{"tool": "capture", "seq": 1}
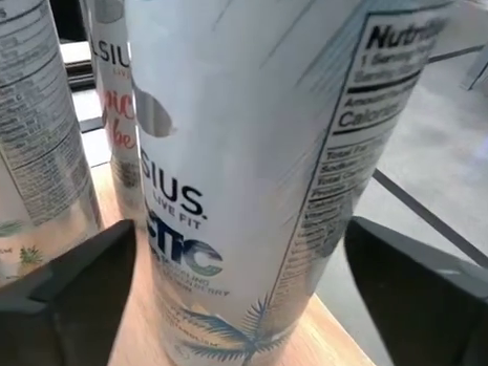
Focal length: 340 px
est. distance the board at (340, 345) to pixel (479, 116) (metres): 2.694
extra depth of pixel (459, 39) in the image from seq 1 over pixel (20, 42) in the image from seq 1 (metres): 3.155
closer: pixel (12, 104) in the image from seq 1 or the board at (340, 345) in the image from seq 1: pixel (12, 104) in the image from seq 1
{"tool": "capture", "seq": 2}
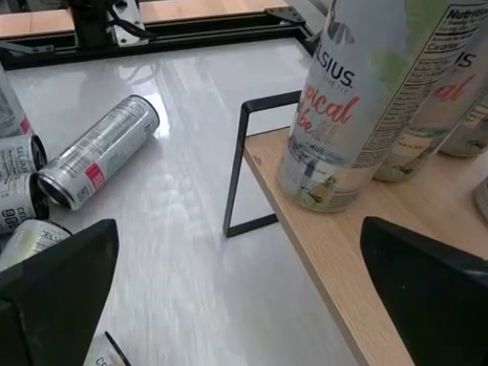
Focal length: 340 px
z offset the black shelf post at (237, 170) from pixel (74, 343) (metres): 0.211
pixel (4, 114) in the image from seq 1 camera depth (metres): 0.087
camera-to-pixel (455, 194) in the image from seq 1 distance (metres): 1.778
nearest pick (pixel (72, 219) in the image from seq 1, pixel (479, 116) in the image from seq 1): pixel (72, 219) in the image from seq 1
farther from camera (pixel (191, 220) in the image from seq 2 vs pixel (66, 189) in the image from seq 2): pixel (191, 220) in the image from seq 2
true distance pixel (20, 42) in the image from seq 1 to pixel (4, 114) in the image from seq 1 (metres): 0.020
